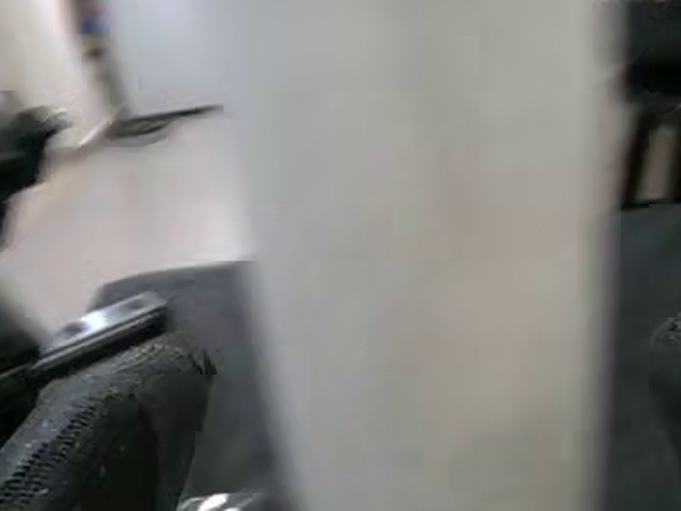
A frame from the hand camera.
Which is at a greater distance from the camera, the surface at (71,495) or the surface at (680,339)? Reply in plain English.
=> I think the surface at (680,339).
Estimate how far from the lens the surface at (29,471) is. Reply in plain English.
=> Depth: 0.067 metres.
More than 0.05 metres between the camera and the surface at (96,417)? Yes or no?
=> Yes.
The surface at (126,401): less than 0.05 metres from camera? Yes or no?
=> No.
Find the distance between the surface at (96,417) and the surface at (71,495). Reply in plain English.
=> My estimate is 0.009 metres.
